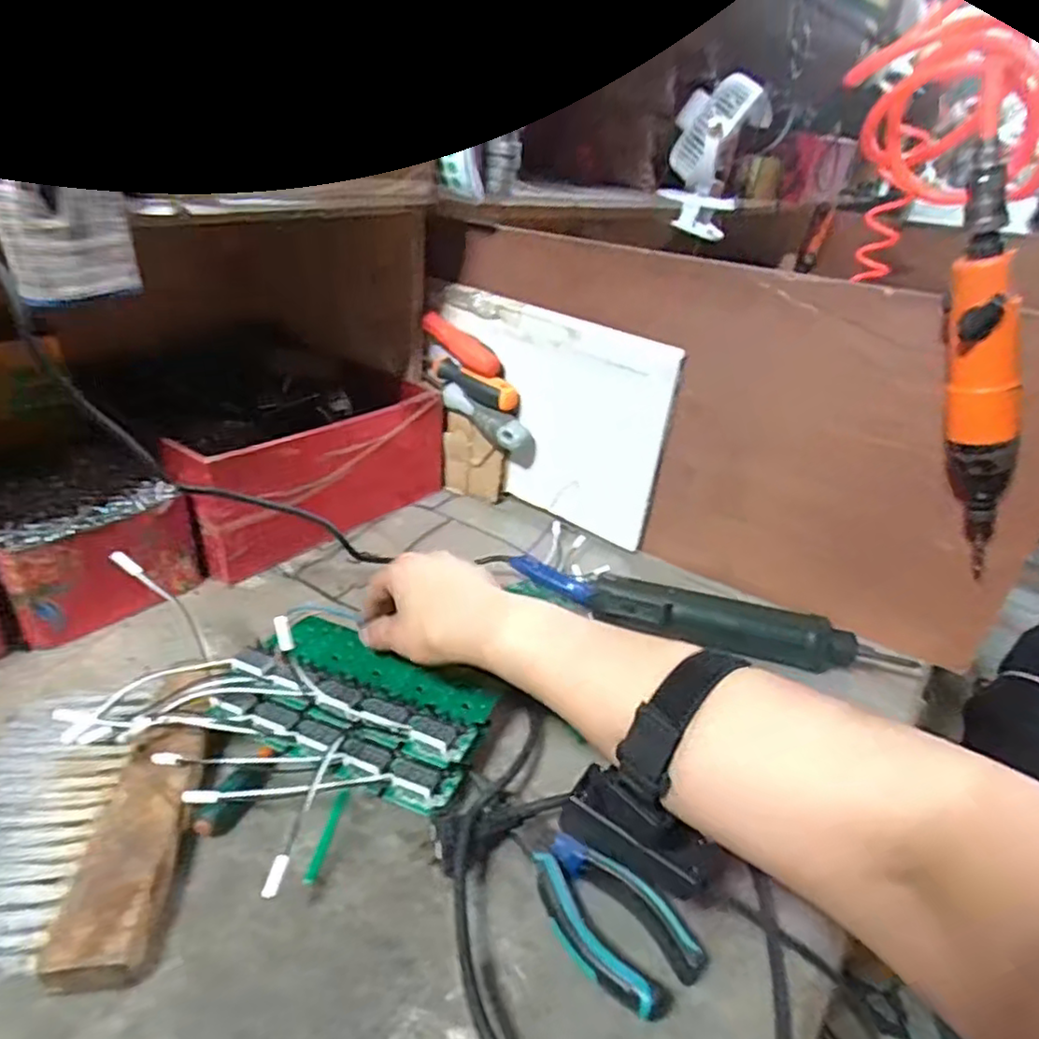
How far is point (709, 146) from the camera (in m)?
0.849
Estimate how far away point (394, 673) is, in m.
0.433
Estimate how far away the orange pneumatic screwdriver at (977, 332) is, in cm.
41.5
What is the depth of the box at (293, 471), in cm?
65.0
